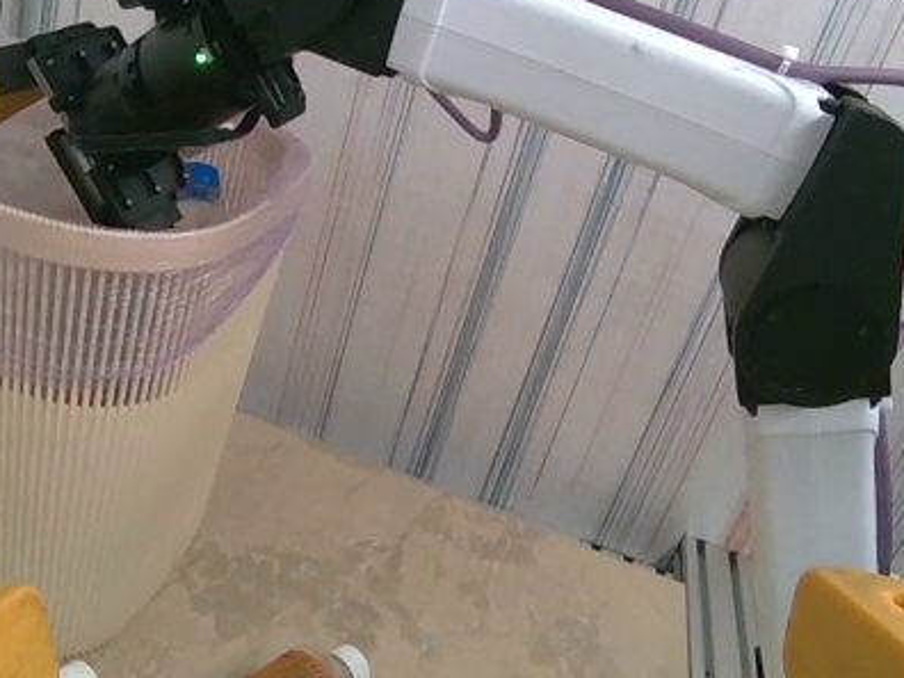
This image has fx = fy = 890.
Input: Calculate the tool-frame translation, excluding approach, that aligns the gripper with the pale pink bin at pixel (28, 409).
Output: 0.190 metres to the left, 0.176 metres down
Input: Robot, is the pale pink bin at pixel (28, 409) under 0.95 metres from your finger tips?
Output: yep
